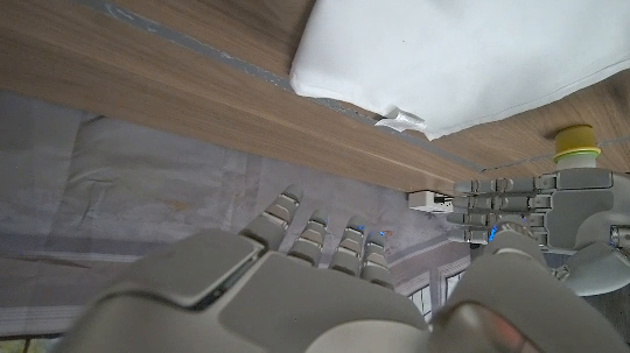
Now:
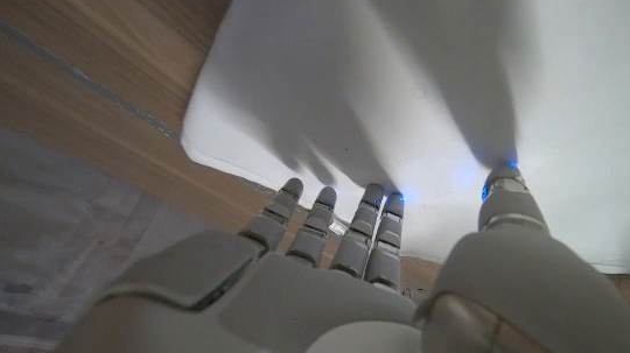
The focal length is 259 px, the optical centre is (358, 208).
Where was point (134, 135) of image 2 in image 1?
[251, 96]
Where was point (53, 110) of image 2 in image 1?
[198, 97]
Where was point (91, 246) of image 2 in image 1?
[233, 199]
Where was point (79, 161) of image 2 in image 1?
[205, 141]
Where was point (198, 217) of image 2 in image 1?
[288, 163]
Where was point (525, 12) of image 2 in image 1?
out of view
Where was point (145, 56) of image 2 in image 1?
[271, 19]
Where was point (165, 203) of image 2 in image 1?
[263, 158]
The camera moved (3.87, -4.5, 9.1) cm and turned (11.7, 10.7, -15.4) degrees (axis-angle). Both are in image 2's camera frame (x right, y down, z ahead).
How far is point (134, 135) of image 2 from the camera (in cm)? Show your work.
In image 1: (251, 96)
Lens distortion: small, but non-square pixels can throw off triangulation
Depth by eye ≈ 24.0 cm
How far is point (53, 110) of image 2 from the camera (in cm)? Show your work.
In image 1: (198, 97)
Lens distortion: small, but non-square pixels can throw off triangulation
Depth by eye ≈ 23.6 cm
